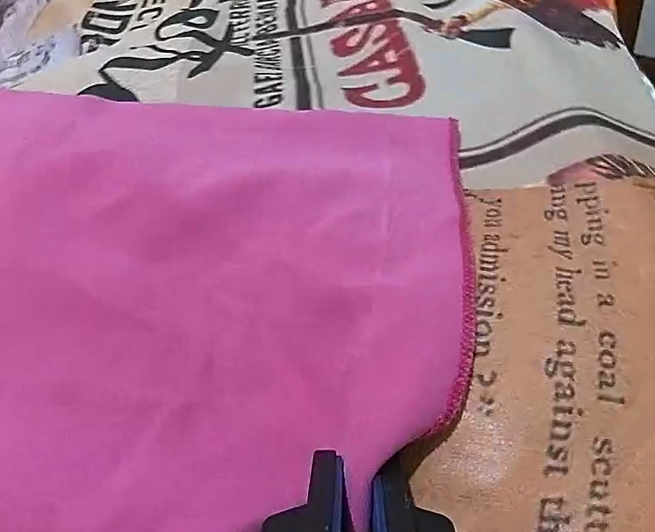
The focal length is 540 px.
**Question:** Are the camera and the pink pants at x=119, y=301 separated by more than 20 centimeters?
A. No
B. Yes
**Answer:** A.

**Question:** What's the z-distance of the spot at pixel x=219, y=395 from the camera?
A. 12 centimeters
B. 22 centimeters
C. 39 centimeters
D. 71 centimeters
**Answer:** A.

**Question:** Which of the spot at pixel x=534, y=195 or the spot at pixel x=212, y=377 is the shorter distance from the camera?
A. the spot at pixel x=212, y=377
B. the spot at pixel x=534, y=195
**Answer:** A.

